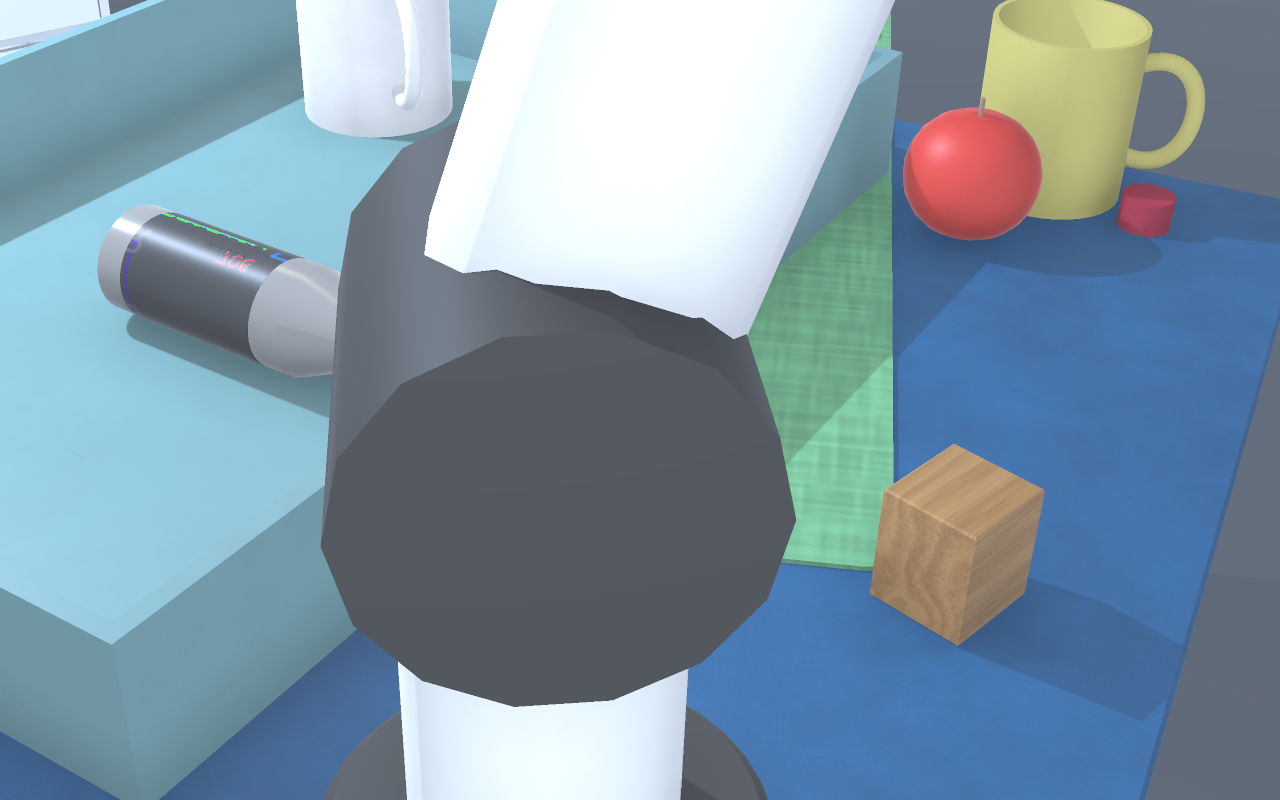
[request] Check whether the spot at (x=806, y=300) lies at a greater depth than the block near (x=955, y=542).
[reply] yes
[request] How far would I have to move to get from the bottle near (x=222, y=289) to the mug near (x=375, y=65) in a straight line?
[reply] roughly 10.4 inches
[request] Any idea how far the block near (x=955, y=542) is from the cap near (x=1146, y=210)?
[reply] roughly 14.9 inches
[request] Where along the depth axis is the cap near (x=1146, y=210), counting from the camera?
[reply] roughly 36.8 inches
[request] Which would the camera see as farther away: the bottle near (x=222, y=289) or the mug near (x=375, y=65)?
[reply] the mug
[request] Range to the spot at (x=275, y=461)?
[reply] roughly 28.8 inches
